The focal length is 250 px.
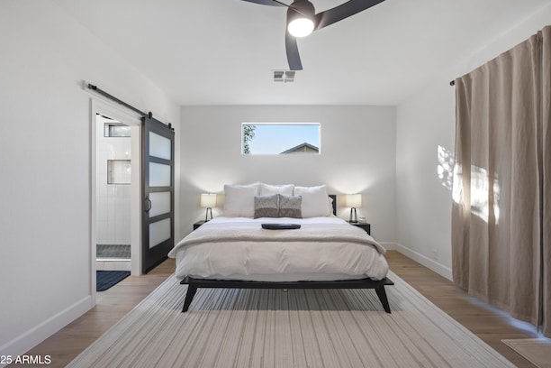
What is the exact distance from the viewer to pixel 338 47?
2.56 meters

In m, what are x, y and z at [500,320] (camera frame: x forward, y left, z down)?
(2.08, -1.85, 1.12)

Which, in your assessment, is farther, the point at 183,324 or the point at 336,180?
the point at 336,180

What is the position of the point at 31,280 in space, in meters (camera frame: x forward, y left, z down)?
(1.75, 1.68, 0.66)

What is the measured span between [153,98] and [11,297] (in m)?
2.66

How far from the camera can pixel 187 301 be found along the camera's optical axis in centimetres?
223

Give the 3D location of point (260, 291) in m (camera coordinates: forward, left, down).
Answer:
(2.66, 0.16, 1.13)

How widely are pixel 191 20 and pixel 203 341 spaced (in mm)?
2532

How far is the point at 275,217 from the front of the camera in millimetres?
3537

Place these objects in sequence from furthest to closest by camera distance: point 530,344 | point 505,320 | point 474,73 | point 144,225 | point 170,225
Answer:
point 170,225 > point 144,225 > point 474,73 > point 505,320 > point 530,344

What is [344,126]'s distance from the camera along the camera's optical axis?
4472 mm

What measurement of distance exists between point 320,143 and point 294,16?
115 inches

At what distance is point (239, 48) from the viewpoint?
2.57 meters

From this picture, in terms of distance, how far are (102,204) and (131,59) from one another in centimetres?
249

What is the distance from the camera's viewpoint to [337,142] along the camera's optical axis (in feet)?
14.7

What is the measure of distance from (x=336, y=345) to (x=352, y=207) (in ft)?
8.91

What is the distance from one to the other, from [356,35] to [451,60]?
1.34m

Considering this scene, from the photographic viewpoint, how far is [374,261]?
2197 mm

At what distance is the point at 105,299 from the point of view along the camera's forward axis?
2.52 meters

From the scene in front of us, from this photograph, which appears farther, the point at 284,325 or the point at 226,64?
the point at 226,64

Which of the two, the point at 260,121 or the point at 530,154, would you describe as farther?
the point at 260,121

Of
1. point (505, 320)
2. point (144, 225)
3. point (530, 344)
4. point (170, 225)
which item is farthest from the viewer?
point (170, 225)

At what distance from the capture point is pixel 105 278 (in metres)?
3.08
